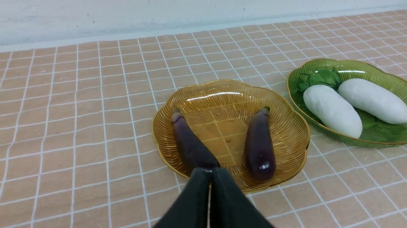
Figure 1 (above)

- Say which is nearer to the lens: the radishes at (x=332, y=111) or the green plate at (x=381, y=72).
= radishes
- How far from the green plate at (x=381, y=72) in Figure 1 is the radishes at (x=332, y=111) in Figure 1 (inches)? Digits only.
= 7.4
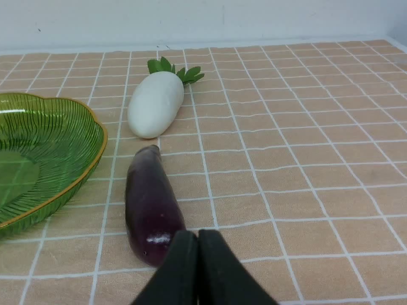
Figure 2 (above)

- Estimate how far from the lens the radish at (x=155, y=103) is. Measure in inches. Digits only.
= 17.2
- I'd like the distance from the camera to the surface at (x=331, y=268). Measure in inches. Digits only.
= 11.5
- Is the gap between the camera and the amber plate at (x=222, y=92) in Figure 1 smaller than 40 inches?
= Yes.
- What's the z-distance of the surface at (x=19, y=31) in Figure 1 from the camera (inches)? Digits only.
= 27.0
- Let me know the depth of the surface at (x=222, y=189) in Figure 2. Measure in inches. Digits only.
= 14.5
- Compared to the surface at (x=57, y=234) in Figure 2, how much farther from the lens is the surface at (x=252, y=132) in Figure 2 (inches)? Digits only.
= 5.8
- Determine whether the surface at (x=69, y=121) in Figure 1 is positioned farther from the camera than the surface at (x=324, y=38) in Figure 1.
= No.
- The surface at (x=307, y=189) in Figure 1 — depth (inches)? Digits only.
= 16.4
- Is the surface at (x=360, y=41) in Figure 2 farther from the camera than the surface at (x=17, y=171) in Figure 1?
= Yes.
